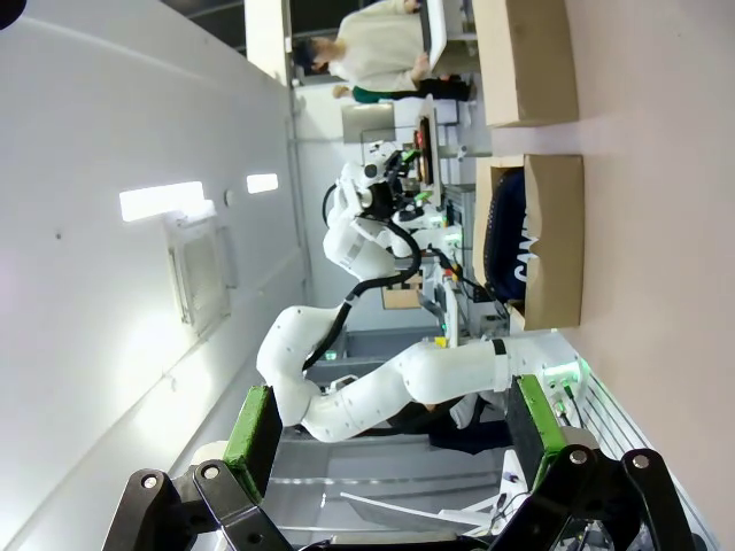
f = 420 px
Which is closer to the camera if you compare the spot at column 233, row 240 and the spot at column 120, row 442?
A) the spot at column 233, row 240
B) the spot at column 120, row 442
B
distance from camera to the spot at column 579, row 32?
A) 0.21 m
B) 0.41 m
B
Any idea how far the spot at column 120, row 442 is from the spot at column 579, row 32?
A) 4.57 m
B) 1.26 m
C) 2.40 m
D) 0.66 m
C
Let me check the distance from the spot at column 204, row 110 to the spot at column 233, row 240.
A) 2.57 m
B) 11.99 m
C) 5.56 m
D) 1.19 m
D
Camera-to-spot at column 35, row 328 range?
A) 0.78 m
B) 1.36 m
B
